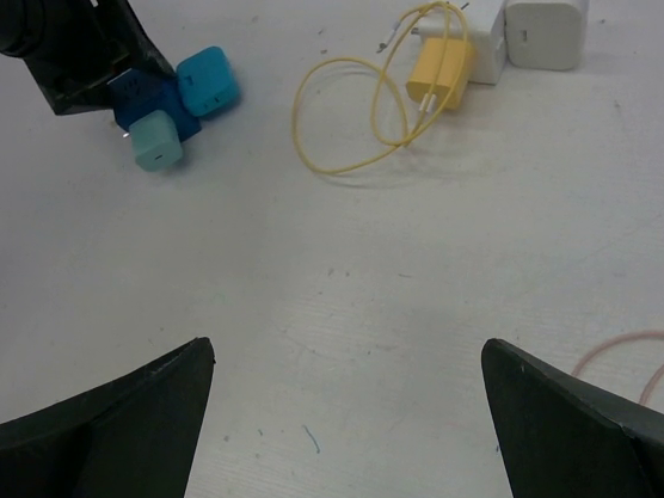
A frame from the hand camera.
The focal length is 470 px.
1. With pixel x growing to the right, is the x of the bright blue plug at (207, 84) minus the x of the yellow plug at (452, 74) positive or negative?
negative
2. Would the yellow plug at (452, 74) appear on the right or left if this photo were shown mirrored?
left
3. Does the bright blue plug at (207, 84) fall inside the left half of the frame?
yes
